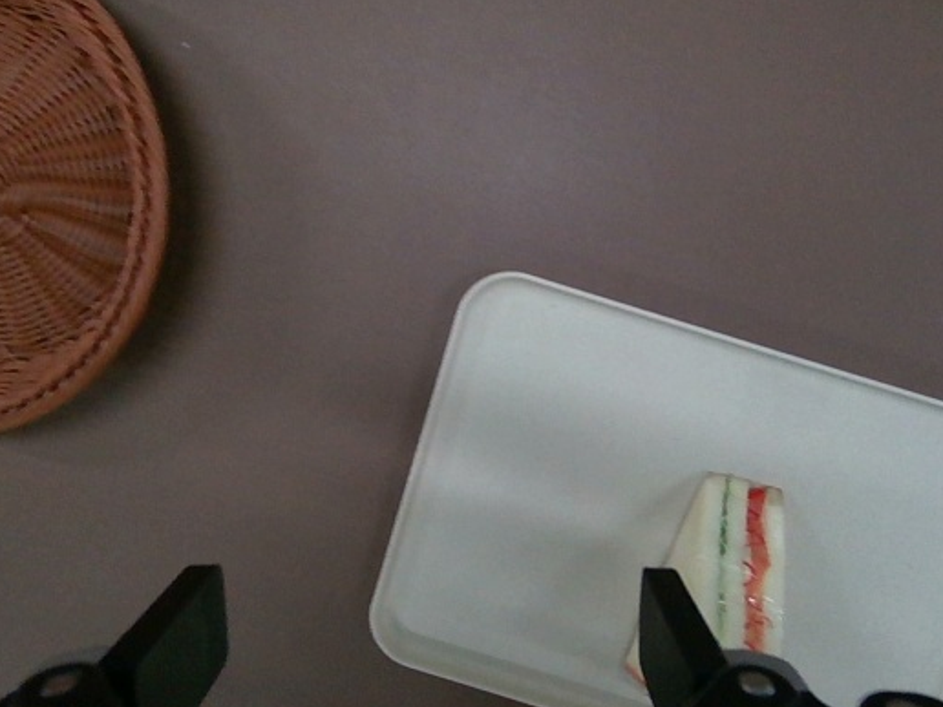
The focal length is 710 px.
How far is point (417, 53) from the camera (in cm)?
42.0
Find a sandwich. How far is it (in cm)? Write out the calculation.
Location: (737, 558)
Opposite edges: (664, 561), (782, 566)
Apparent span = √((782 − 664)² + (566 − 561)²) = 118 px
Real span ≈ 7.0 cm
Depth = focal length × real span ÷ apparent span = 710 × 7.0 ÷ 118 = 42.1 cm
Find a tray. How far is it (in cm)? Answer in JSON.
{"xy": [561, 468], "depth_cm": 44.5}
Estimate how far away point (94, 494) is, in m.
0.469
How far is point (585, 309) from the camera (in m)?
0.431
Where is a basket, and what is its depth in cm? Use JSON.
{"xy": [11, 192], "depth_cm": 43.1}
